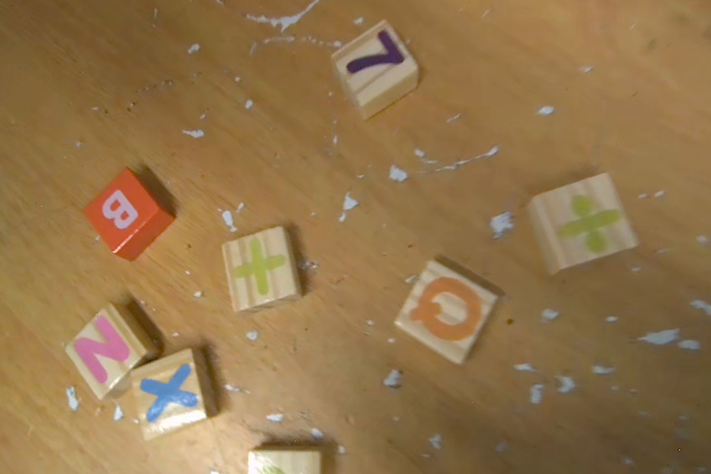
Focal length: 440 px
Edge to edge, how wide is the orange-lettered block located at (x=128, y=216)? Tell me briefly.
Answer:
To fit around the orange-lettered block located at (x=128, y=216), the fingers should spread 3.2 cm.
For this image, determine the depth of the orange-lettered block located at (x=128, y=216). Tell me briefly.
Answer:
Looking through the camera, the orange-lettered block located at (x=128, y=216) is about 20.3 cm away.
